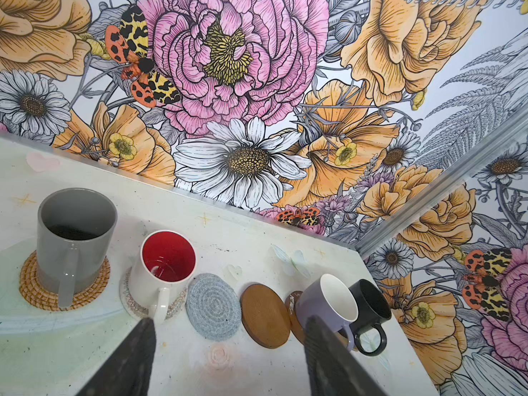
[INFO] the grey cup at pixel x=77, y=213 side relative to gripper (left/right): left
[INFO] the grey cup at pixel x=77, y=213 forward distance from tips along the gripper's axis: 8.7in
[INFO] remaining fingertip advance to the red-lined cup at pixel x=155, y=295: 6.9in
[INFO] the red-lined cup at pixel x=155, y=295 horizontal offset from tool tip: left: 3.9in
[INFO] range to the rattan coaster at pixel x=41, y=297 from gripper tips: 13.2in
[INFO] the plain brown disc at pixel x=265, y=312 axial distance ahead of gripper: 10.0in
[INFO] the plain brown disc at pixel x=265, y=312 side relative to gripper (left/right): right
